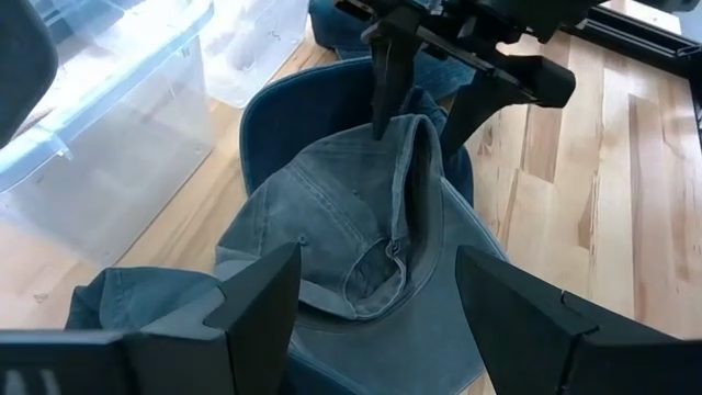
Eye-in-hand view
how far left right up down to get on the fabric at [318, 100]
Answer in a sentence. In the plane normal to the approach direction, the tool must move to align with the fabric at [318, 100] by 4.1 centimeters left and 3.2 centimeters up.
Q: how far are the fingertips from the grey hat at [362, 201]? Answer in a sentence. The distance separating the grey hat at [362, 201] from the fingertips is 19.2 centimeters.
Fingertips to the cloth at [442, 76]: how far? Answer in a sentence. The cloth at [442, 76] is located 32.7 centimeters from the end effector's fingertips.
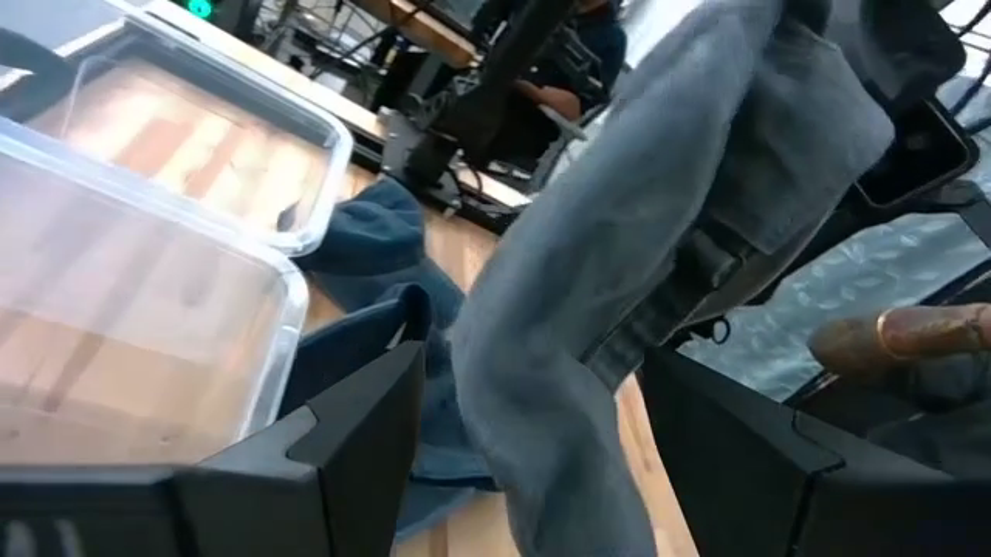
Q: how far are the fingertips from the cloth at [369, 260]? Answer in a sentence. The distance separating the cloth at [369, 260] from the fingertips is 41.2 centimeters.
